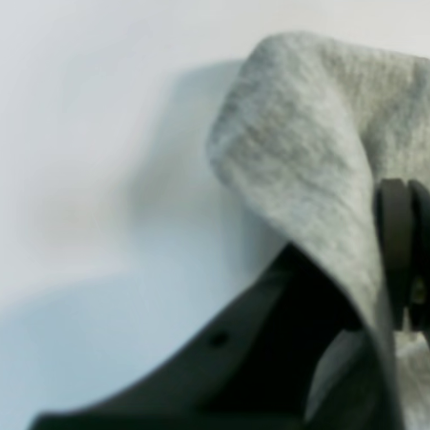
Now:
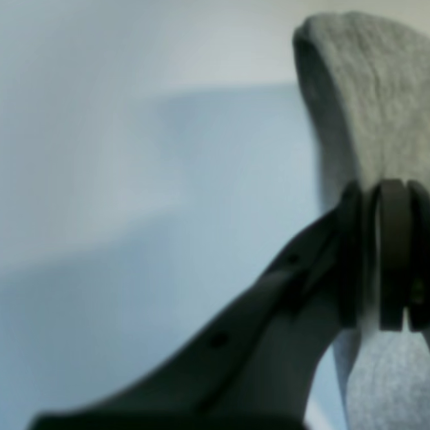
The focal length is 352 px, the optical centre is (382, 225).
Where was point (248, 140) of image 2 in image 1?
[56, 123]
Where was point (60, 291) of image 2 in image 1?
out of view
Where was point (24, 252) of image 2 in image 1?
out of view
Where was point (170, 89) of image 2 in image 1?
out of view
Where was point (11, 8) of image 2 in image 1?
out of view
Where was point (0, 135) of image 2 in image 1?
out of view
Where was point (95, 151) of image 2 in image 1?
out of view
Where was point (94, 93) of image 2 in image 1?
out of view
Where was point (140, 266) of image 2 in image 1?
out of view
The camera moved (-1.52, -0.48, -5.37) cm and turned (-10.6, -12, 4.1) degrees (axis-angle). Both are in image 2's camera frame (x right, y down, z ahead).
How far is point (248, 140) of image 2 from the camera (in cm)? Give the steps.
In image 1: (56, 123)
Lens distortion: too large to triangulate
Depth by eye ≈ 17.6 cm
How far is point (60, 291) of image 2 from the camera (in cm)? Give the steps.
In image 1: out of view, so can't triangulate
Depth by eye ≈ 19.1 cm
